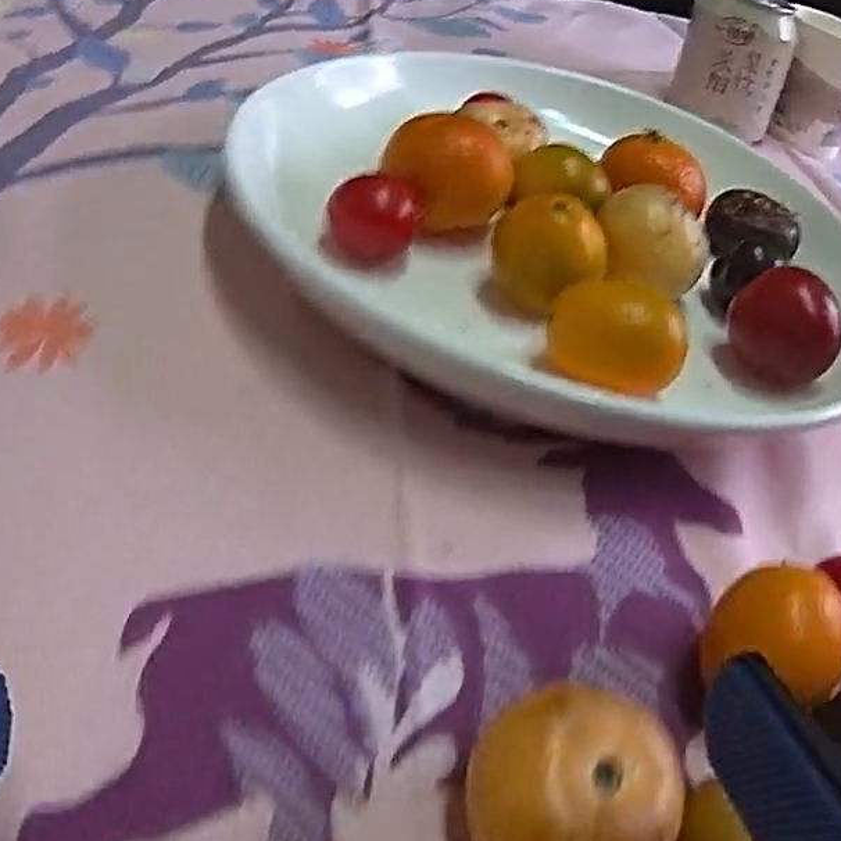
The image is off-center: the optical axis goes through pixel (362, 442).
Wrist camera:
### What is the position of the red plum in mm, measured from the camera along the axes x right, y down, z forward?
136, -33, 244

